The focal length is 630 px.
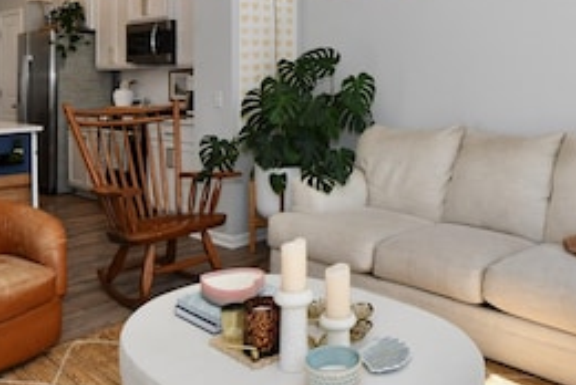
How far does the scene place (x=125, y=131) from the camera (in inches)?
140

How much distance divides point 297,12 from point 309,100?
104cm

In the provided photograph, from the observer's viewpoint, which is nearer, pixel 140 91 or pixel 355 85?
pixel 355 85

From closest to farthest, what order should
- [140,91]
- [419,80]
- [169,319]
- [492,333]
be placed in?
[169,319], [492,333], [419,80], [140,91]

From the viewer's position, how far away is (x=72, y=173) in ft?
22.9

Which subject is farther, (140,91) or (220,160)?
(140,91)

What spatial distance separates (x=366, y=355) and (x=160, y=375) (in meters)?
0.58

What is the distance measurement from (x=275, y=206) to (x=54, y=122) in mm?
3772

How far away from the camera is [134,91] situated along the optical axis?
681 cm

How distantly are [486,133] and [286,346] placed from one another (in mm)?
2173

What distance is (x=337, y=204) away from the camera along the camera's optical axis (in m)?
3.70

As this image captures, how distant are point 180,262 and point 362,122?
1441 mm

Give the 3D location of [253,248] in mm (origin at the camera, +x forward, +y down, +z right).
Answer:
(4556, 358, -212)

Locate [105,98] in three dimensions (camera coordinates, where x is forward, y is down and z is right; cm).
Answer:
(710, -108, -197)

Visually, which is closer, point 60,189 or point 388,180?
point 388,180

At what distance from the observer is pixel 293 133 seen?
4.04 metres

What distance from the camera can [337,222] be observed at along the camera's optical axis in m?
3.44

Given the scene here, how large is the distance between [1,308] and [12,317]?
9 cm

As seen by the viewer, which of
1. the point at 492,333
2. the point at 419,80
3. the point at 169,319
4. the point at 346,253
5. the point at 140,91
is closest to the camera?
the point at 169,319

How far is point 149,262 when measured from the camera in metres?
3.61

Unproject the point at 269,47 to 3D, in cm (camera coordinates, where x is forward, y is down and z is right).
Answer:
(463, -110, -13)

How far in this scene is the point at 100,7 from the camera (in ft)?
21.6

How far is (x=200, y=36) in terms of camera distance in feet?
15.5
